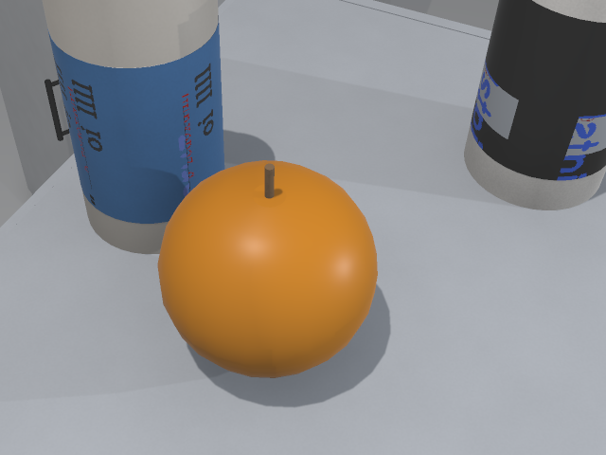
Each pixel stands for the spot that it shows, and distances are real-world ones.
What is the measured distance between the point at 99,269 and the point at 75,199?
36 millimetres

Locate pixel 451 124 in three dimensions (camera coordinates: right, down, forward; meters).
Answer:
(0.060, -0.042, 0.336)

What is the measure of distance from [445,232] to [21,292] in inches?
5.72

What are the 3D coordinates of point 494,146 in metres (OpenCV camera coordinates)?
(0.069, -0.029, 0.295)

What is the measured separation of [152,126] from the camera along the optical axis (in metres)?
0.242

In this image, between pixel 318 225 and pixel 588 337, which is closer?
pixel 318 225

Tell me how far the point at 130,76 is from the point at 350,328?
92 millimetres

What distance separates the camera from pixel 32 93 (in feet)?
5.394

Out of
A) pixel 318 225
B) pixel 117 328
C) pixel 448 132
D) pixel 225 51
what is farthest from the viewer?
pixel 225 51

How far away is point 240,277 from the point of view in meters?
0.209

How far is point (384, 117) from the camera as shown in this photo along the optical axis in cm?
33.7

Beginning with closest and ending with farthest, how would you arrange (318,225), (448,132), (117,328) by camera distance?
(318,225) < (117,328) < (448,132)

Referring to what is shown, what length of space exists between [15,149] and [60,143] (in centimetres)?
59.1

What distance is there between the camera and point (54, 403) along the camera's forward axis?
0.239 meters

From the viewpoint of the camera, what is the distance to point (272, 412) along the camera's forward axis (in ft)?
0.786

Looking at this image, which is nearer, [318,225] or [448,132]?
[318,225]

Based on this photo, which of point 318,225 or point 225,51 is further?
point 225,51

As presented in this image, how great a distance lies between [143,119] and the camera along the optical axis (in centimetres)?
23.9

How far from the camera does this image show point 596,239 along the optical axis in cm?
29.3

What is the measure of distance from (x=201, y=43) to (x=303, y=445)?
0.117 meters

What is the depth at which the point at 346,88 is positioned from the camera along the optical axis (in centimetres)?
35.0

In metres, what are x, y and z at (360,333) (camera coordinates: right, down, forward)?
(0.018, 0.033, 0.261)

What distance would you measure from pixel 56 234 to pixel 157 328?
56 millimetres
